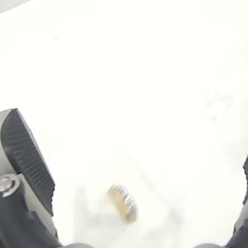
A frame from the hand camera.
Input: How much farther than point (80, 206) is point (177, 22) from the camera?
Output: 0.131 meters
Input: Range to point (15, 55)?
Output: 0.341 meters
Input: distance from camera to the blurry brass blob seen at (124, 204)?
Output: 0.252 meters
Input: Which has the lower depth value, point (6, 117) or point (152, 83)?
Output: Point (6, 117)
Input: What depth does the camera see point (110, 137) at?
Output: 0.306 meters
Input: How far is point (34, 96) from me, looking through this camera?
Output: 0.319 meters
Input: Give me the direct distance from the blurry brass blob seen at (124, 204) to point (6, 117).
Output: 0.184 meters
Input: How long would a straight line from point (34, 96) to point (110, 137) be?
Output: 0.119 meters
